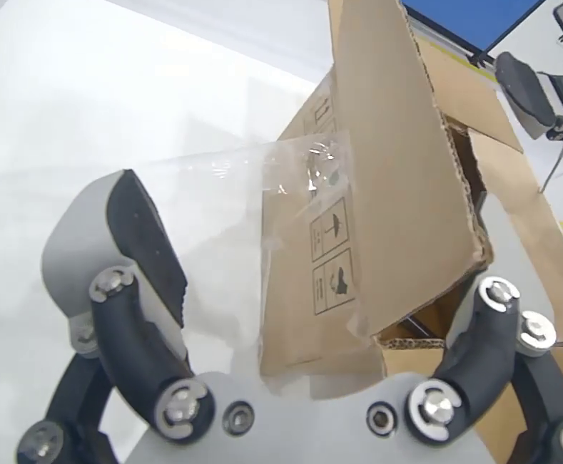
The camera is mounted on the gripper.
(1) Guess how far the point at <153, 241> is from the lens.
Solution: About 4.3 in from the camera.
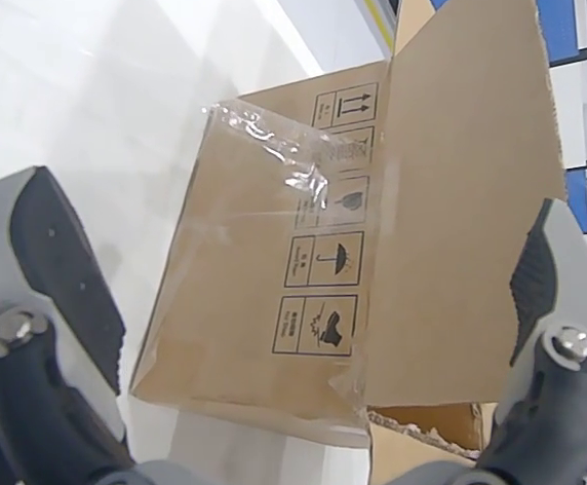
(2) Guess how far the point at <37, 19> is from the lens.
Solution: About 10.8 in from the camera.
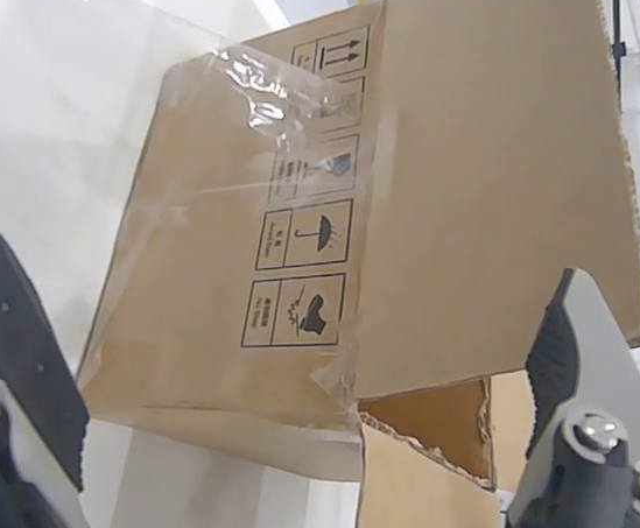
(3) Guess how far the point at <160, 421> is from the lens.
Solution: About 11.3 in from the camera.
